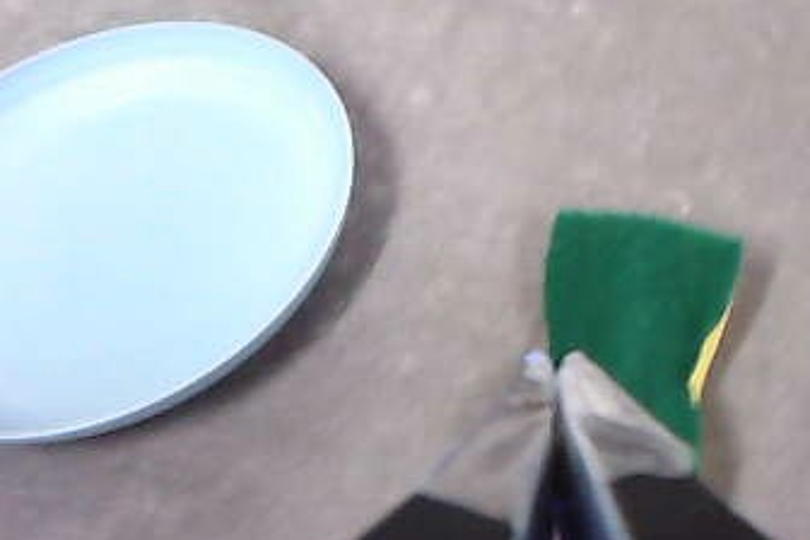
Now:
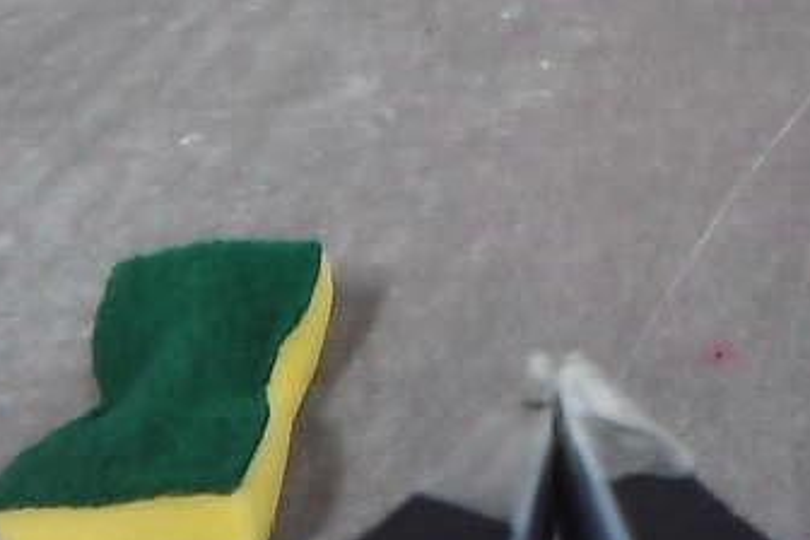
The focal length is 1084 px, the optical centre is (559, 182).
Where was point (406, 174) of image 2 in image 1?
[794, 121]
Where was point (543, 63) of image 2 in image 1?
out of view
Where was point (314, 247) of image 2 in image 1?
[736, 246]
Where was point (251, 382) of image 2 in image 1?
[680, 377]
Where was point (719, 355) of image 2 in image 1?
out of view
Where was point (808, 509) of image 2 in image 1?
out of view
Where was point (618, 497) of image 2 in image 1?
on the gripper
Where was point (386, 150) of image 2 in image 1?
[774, 81]
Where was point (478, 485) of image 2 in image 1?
on the gripper
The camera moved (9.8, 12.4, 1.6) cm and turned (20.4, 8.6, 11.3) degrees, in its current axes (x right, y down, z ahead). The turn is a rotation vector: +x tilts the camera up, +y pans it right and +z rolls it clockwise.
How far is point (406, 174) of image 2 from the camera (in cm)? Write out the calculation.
In image 1: (794, 121)
Lens distortion: small
With the camera's turn undone = (794, 121) rotated by (-20.4, -8.6, -11.3) degrees = (655, 482)
Parallax in y = 482 - 174 = 308 px
Pixels from centre = 482 - 182 = 300 px
Depth = (focal length · move down - pixels from centre · move ahead) / parallax = (1084 · 12.4 - 300 · 1.6) / 308 = (13441.6 - 480) / 308 = 12961.6 / 308 = 42.1 cm
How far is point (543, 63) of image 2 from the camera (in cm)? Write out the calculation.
In image 1: out of view, so can't triangulate
Depth ≈ 48.1 cm
